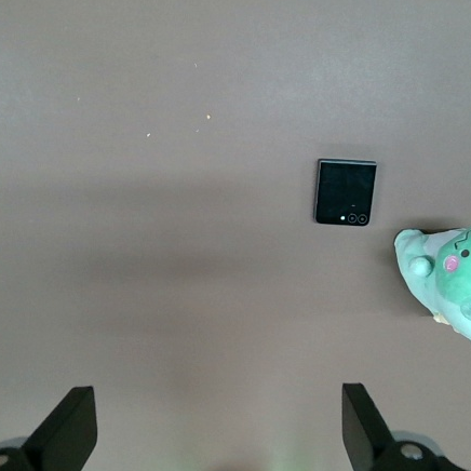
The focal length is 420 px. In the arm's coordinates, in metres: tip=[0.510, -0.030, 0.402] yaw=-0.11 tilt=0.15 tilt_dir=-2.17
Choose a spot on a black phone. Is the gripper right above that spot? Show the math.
Black phone: at (346, 179)
Spot straight below the gripper: (256, 210)
Error right in the picture ~ 0.114 m
Error up in the picture ~ 0.041 m
Picture right, in the arm's axes = (cos(yaw), sin(yaw)) = (cos(-0.11), sin(-0.11)) = (0.994, -0.110)
Picture up, in the arm's axes = (-sin(yaw), cos(yaw)) = (0.110, 0.994)
Move = error right * picture right + error up * picture up = 0.114 * (0.994, -0.110) + 0.041 * (0.110, 0.994) = (0.118, 0.028) m
Goal = tip + move = (0.510, -0.030) + (0.118, 0.028) = (0.628, -0.002) m
Length of the move = sqrt(0.118**2 + 0.028**2) = 0.121 m
Lined up (within 0.02 m)? 0.121 >= 0.02, so no
